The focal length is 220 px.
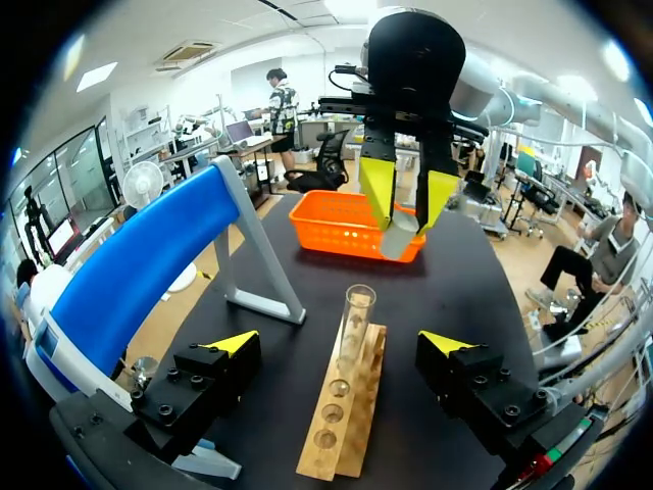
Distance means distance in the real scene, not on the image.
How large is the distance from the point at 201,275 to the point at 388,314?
1647mm

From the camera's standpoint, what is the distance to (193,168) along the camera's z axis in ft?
10.879

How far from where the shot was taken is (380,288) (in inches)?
16.43

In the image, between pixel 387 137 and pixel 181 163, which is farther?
pixel 181 163

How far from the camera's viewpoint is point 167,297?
132.4 cm

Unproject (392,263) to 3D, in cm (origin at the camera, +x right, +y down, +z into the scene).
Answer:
(12.3, 1.9, 47.1)

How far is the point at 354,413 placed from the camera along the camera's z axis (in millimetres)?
227

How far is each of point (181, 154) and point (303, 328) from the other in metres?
3.118

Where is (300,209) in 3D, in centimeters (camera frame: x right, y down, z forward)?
(-8.6, -10.8, 50.2)

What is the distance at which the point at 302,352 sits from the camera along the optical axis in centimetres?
31.4

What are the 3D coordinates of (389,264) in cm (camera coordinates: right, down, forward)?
(11.5, 2.1, 46.9)

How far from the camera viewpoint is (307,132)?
3558 mm

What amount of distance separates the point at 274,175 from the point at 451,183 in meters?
3.241

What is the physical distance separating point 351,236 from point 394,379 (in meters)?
0.286

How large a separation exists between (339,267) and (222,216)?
0.958ft

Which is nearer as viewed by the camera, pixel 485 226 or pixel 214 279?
pixel 214 279

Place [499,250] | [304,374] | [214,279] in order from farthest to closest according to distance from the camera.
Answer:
[499,250], [214,279], [304,374]

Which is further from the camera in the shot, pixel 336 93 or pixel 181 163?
pixel 336 93

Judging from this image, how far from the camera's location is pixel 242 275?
17.40 inches

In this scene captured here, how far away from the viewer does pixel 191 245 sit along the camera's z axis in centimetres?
17.0

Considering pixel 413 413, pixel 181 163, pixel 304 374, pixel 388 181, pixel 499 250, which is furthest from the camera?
pixel 181 163

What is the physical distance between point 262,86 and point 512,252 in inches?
241.10

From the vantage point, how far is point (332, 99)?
0.440 ft
